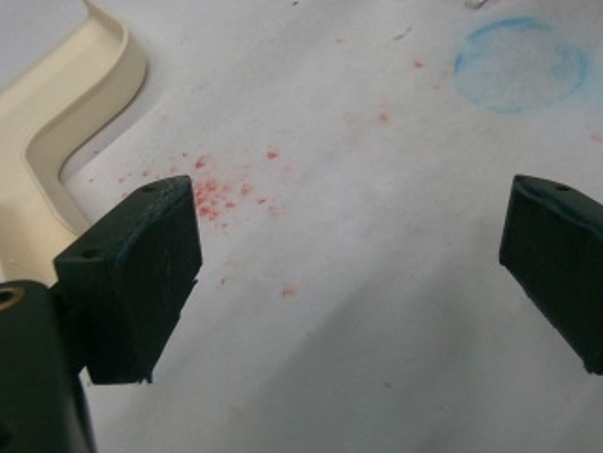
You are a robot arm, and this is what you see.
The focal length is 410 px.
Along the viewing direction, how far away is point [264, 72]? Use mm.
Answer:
191 mm.
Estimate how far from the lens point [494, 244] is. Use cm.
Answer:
11.9 cm.
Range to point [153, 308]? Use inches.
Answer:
3.2 in.
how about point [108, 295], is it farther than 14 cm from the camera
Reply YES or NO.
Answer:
NO.
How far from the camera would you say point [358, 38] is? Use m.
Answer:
0.181 m.
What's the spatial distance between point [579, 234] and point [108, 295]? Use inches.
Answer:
3.3 in.
